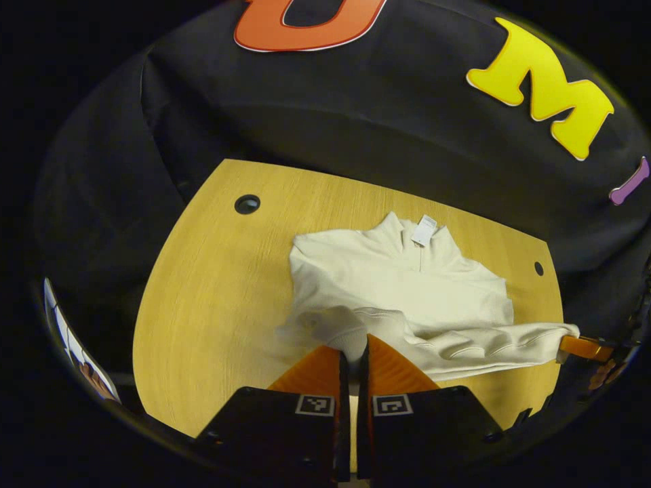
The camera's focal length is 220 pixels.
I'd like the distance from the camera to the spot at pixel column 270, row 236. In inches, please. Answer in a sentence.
That's 15.8 inches.
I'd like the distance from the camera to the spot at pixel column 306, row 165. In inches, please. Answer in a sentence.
That's 20.3 inches.
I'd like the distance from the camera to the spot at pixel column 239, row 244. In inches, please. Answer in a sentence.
That's 15.1 inches.
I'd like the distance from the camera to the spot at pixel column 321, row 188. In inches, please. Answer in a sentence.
That's 19.7 inches.
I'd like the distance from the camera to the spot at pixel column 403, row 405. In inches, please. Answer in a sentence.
That's 2.2 inches.
